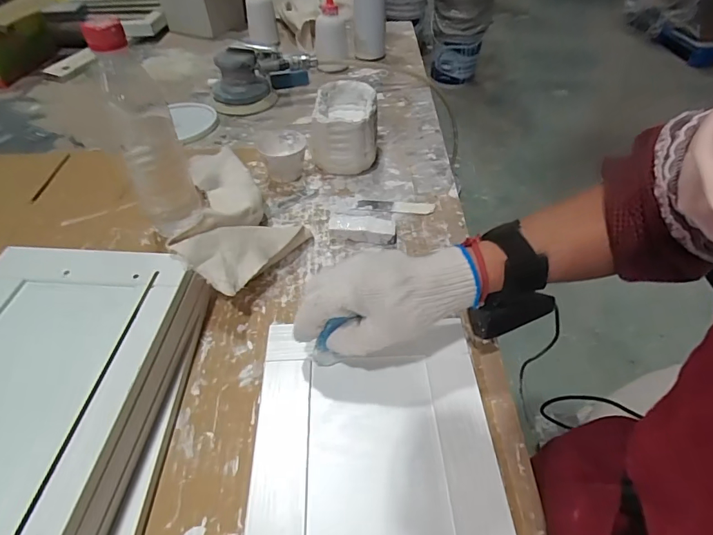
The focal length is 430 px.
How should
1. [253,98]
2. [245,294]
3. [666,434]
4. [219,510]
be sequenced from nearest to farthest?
[666,434], [219,510], [245,294], [253,98]

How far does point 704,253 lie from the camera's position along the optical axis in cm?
28.7

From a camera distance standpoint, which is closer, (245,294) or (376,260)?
(376,260)

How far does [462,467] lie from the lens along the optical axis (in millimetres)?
314

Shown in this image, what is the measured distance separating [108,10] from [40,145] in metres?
0.731

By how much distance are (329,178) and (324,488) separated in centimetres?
39.1

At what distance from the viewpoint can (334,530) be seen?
290mm

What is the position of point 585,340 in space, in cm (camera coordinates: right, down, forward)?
(70.5, 22.4, 133.0)

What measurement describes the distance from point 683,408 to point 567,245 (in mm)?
168

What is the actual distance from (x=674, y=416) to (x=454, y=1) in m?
2.681

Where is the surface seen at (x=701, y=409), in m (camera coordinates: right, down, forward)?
(0.131, 0.054, 0.164)

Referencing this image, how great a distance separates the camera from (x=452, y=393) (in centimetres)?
35.3

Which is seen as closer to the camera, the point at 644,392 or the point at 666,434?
the point at 666,434

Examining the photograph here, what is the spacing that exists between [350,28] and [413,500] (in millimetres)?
1063

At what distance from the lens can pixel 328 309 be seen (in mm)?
315

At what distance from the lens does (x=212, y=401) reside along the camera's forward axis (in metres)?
0.362

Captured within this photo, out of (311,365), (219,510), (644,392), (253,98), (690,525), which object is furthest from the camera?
(253,98)

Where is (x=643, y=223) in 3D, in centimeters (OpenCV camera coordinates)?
(19.9, -3.1, 29.9)

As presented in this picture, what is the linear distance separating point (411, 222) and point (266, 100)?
1.310ft

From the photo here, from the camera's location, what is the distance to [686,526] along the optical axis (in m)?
0.161

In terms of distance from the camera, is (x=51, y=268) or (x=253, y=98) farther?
(x=253, y=98)

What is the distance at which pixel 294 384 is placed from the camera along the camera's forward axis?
359 mm

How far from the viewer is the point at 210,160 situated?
1.914 feet
